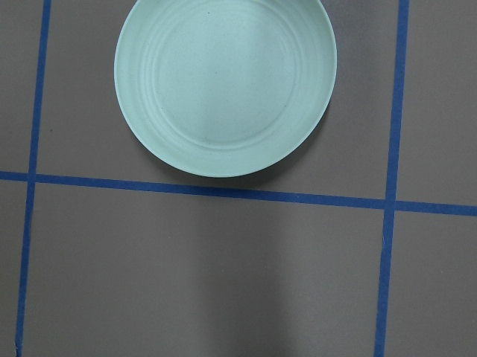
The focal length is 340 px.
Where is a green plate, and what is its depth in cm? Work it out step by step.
Pixel: (224, 82)
Edges: (115, 88), (332, 88)
Span in the image = 332 − 115 = 217 px
Real span ≈ 22.4 cm
Distance = focal length × real span ÷ span in the image = 340 × 22.4 ÷ 217 = 35.1 cm
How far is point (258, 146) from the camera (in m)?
0.360
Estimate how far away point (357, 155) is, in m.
0.358
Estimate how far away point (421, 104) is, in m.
0.350
